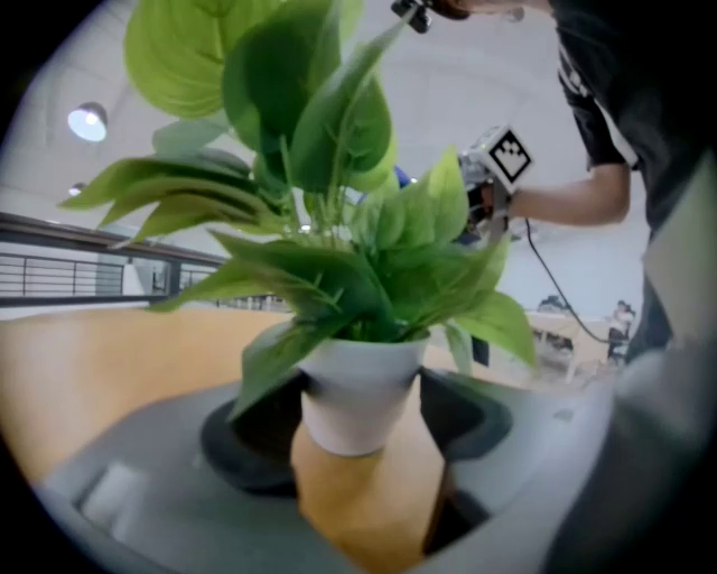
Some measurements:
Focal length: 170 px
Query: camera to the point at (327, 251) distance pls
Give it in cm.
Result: Maybe 6.1 cm.
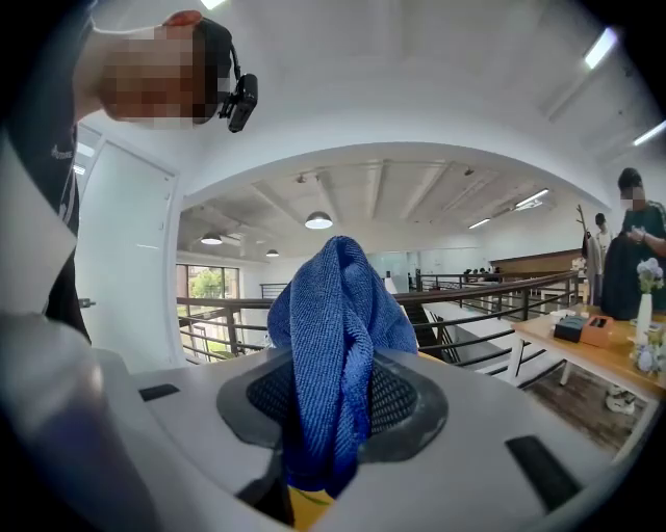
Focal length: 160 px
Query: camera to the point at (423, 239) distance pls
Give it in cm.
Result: Maybe 466.9 cm.
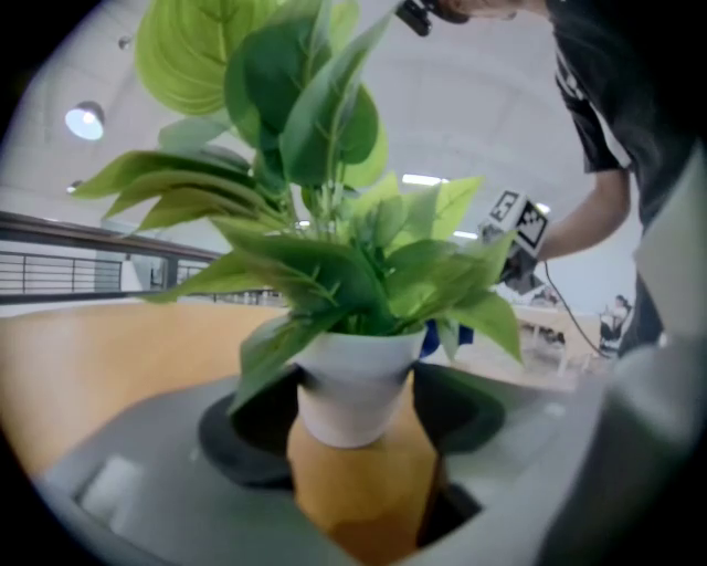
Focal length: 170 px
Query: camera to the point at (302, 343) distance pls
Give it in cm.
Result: Maybe 4.9 cm.
